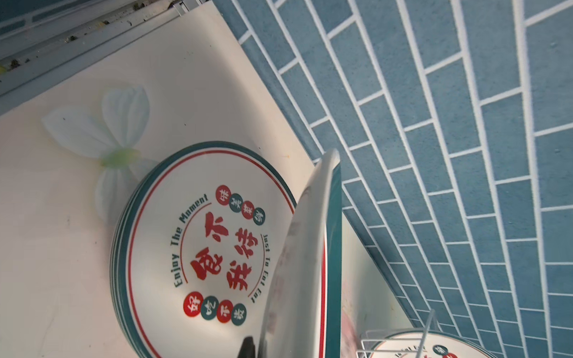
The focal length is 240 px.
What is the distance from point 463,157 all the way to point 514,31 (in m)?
0.14

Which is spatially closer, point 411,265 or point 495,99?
point 495,99

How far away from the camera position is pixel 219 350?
185mm

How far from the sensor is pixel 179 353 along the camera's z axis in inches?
6.16

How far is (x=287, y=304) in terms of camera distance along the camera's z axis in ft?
0.25

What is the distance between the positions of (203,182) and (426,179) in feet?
1.17

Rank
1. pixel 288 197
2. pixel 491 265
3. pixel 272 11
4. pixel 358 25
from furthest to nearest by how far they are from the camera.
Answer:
pixel 491 265 → pixel 272 11 → pixel 358 25 → pixel 288 197

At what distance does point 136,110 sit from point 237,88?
0.447 feet

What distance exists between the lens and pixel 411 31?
29.9 centimetres

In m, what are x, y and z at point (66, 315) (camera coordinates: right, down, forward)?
(-0.147, 0.085, 0.138)

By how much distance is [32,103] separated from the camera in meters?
0.15

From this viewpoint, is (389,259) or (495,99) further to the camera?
(389,259)

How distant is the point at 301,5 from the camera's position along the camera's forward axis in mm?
316

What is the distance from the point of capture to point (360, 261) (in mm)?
486

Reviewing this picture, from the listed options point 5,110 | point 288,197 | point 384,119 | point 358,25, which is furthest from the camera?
point 384,119

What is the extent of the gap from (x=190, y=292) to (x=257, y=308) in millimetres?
77

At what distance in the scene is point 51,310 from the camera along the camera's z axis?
133mm

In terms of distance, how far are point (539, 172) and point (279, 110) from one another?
35.1 centimetres

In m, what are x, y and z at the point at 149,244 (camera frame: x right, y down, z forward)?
(-0.097, 0.044, 0.157)

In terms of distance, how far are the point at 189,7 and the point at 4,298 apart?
0.30 m

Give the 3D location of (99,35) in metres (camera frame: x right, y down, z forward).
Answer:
(-0.191, -0.135, 0.243)

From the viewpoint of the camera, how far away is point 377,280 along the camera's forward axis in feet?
1.73

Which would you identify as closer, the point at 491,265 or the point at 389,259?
the point at 491,265
